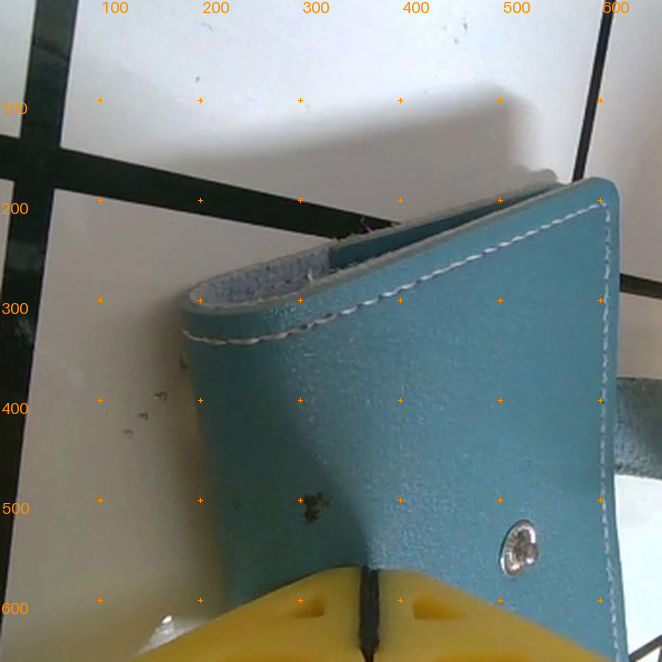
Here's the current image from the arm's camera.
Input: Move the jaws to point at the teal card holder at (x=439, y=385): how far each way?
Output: 0.3 inches right and 1.0 inches up to line up with the teal card holder at (x=439, y=385).
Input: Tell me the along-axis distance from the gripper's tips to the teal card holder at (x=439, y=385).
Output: It's 0.5 inches.
